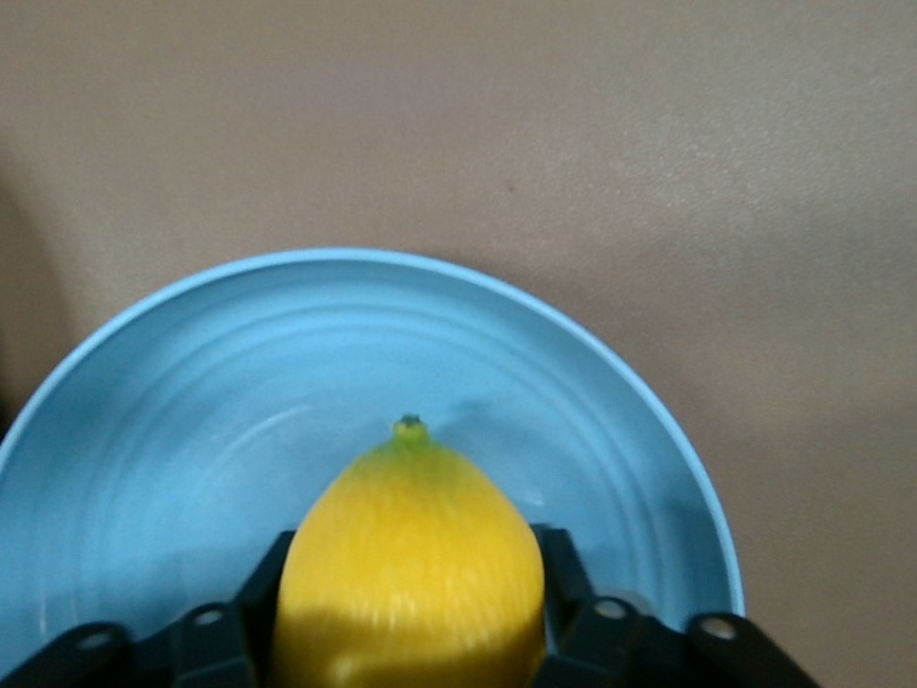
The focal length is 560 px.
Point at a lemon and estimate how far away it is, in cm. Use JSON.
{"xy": [411, 584], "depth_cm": 10.1}
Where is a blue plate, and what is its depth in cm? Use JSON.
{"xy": [186, 436], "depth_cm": 15.6}
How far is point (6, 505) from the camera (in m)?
0.140
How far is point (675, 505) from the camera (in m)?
0.140
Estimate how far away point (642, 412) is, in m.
0.138
